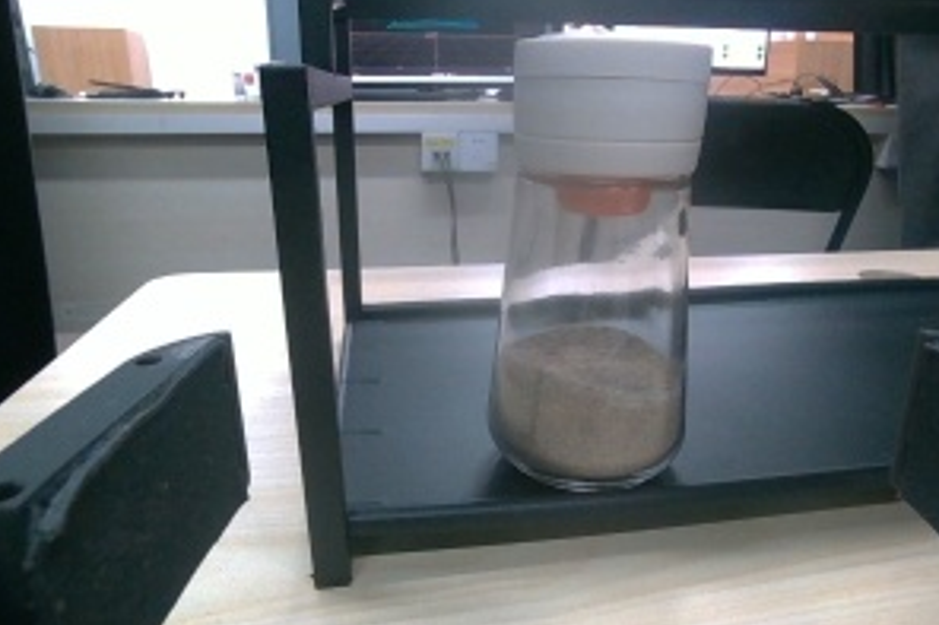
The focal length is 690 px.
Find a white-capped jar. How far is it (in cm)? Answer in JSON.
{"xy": [597, 264], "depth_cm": 22.7}
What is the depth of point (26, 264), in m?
1.22
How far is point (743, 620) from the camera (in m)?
0.22
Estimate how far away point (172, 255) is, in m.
1.59
